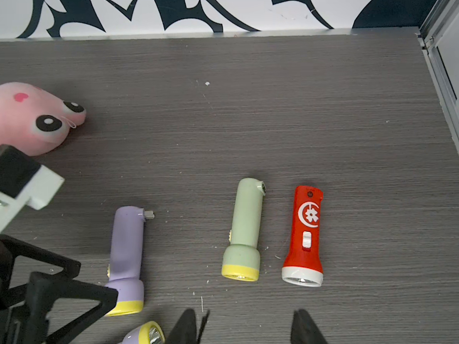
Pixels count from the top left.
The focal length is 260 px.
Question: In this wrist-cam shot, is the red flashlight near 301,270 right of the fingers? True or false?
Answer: True

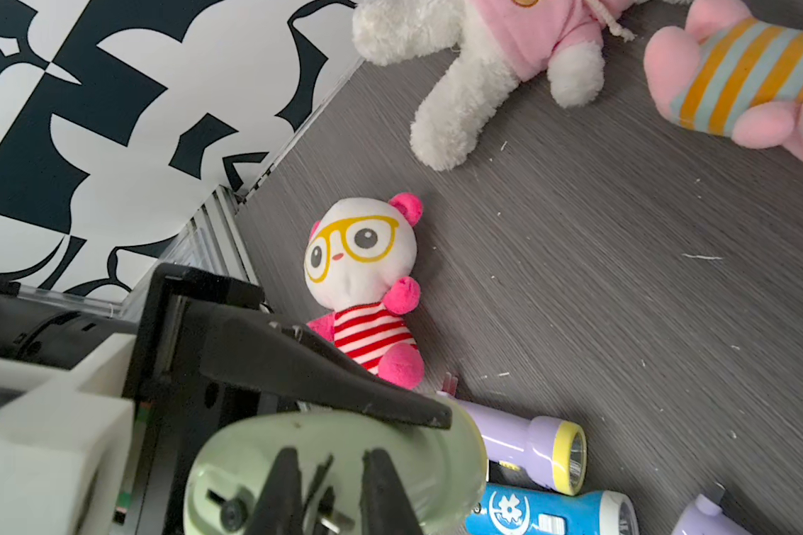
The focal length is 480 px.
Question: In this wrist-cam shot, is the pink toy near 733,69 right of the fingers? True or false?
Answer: True

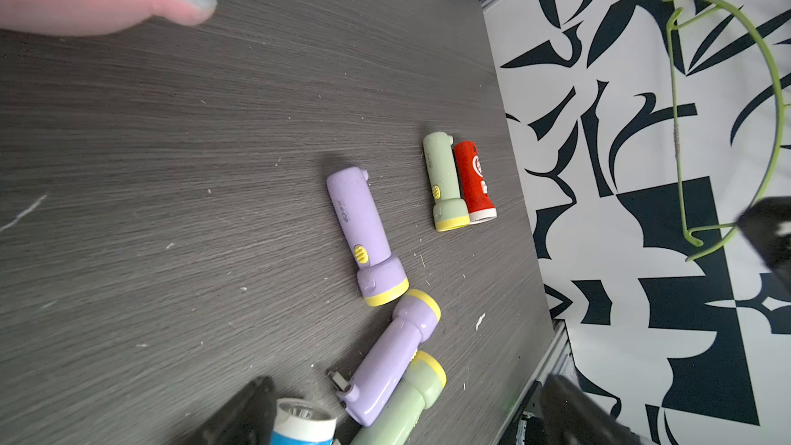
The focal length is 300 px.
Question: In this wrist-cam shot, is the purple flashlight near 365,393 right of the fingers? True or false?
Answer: False

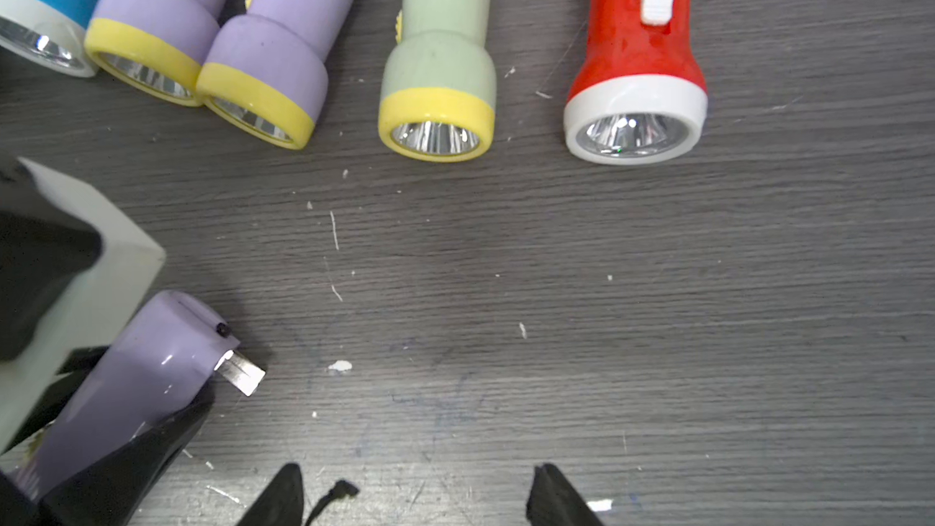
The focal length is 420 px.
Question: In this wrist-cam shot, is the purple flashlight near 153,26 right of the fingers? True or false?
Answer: False

